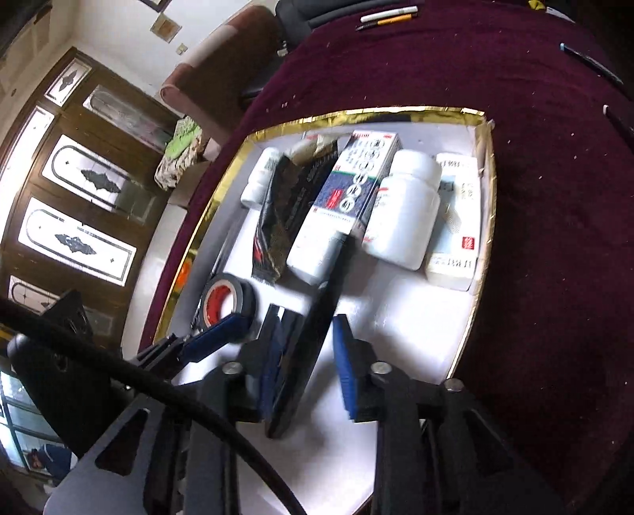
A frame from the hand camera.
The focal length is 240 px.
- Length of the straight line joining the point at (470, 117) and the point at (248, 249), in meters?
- 0.221 m
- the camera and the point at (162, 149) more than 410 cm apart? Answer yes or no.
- No
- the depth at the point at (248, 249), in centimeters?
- 23.6 cm
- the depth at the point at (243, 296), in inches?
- 7.5 in
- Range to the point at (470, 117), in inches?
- 4.3 in
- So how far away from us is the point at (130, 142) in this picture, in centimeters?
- 201.7 cm
